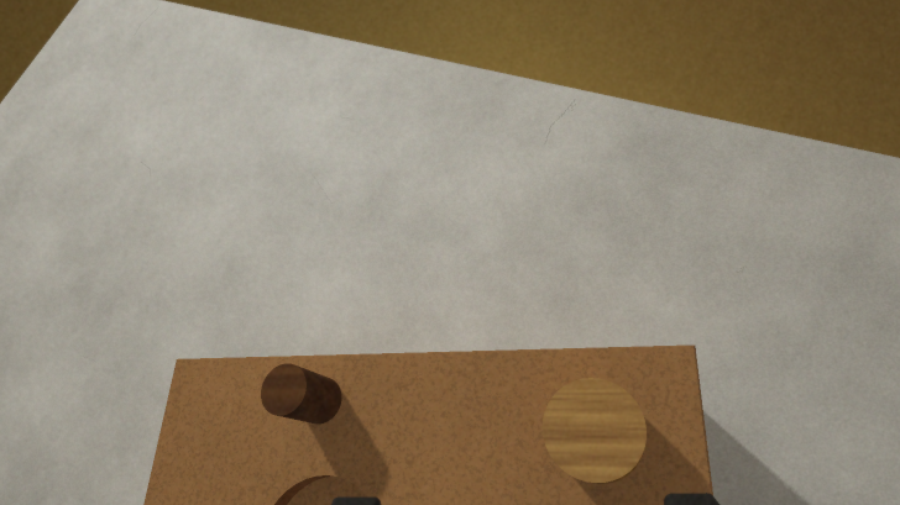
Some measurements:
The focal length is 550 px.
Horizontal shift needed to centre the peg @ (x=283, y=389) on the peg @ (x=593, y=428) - 3.2 inches
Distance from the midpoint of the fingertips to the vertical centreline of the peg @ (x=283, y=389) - 2.9 inches
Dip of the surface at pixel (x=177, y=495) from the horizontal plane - 0°
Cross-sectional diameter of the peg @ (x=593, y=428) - 0.9 inches
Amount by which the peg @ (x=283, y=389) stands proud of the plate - 0.8 inches
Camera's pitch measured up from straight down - 29°
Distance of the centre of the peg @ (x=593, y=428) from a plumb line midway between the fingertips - 1.0 inches
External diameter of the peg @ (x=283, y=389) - 0.6 inches
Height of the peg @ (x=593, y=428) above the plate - 0.6 inches
